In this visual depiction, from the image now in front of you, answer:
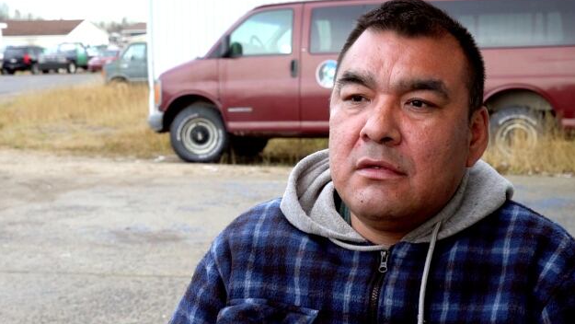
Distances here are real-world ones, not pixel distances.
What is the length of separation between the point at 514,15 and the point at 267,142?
3546 millimetres

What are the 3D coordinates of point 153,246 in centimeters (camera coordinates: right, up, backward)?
(-86, -54, -693)

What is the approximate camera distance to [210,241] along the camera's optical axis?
7.03 m

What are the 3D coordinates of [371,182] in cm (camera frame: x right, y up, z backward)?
(16, -4, -204)

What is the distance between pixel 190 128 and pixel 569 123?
4.09 meters

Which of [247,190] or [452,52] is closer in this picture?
[452,52]

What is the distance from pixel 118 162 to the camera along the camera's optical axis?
40.1 ft

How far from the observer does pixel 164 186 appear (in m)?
9.72

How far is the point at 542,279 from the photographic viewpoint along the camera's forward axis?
1.97m

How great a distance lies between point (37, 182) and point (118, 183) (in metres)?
0.78

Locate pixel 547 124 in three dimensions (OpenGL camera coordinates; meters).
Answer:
(2.58, 0.37, -10.77)

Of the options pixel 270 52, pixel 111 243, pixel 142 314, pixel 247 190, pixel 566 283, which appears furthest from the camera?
pixel 270 52

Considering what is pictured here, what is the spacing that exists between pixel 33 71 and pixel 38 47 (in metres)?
1.66

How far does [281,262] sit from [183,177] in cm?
844

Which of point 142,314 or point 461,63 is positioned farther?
point 142,314

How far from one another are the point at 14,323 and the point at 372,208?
3481 mm

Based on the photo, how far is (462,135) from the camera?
2108mm

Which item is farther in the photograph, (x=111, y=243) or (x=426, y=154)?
(x=111, y=243)

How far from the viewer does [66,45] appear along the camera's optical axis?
197ft

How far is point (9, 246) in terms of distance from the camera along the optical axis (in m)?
6.95

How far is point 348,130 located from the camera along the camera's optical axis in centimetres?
209

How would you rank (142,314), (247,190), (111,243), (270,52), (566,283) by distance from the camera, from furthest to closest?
(270,52)
(247,190)
(111,243)
(142,314)
(566,283)

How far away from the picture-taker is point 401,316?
204 cm
